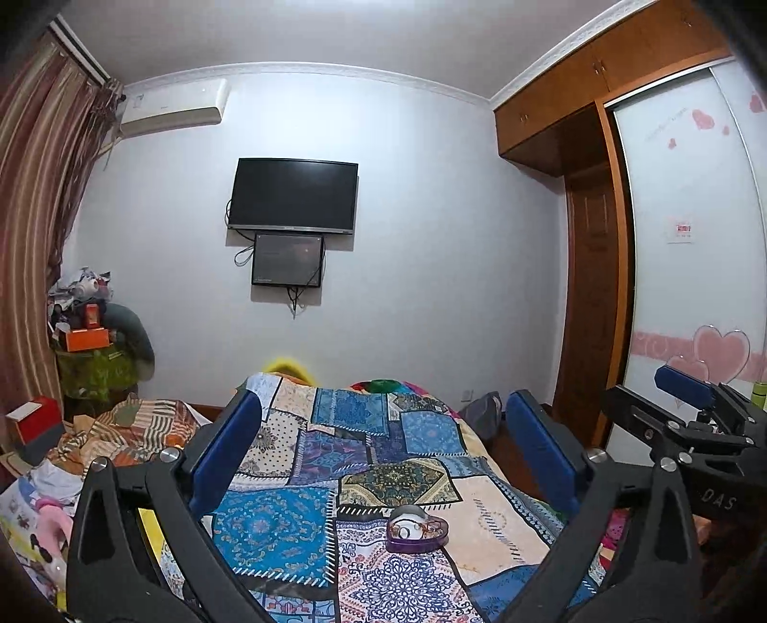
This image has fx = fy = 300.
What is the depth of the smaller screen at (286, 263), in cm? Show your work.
Physical size ≈ 28.3 cm
Edge pixels: (286, 285), (288, 234)
Size in the image = √((288 - 286)² + (285 - 234)²) = 51 px
Depth = focal length · physical size / size in the image = 300 · 28.3 / 51 = 166.5 cm
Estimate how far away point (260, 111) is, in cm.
149.1
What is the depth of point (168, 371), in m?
1.46
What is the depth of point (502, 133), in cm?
183.0
